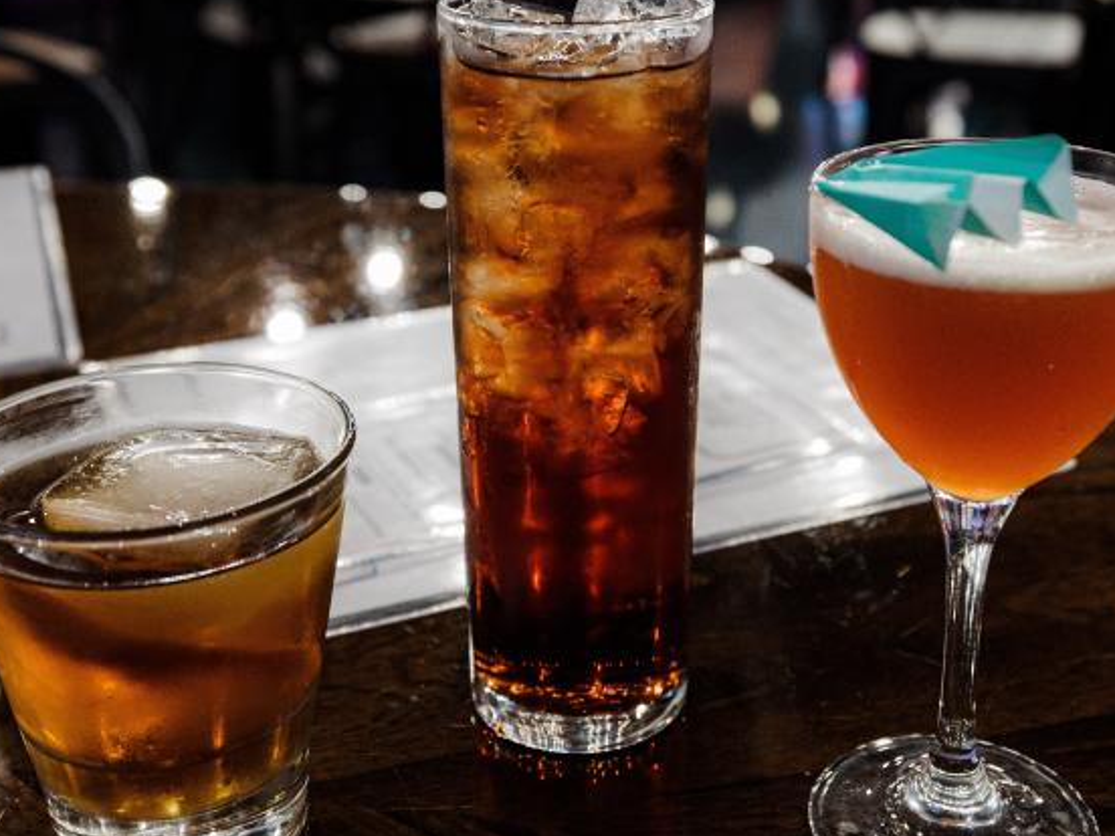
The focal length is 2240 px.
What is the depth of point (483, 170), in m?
0.509
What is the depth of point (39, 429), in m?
0.508
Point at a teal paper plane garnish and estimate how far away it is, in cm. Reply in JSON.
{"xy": [958, 190], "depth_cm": 46.3}
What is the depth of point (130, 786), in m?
0.469
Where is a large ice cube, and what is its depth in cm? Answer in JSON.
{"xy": [174, 479], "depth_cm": 49.7}
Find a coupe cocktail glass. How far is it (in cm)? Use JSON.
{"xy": [978, 447], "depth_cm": 49.9}
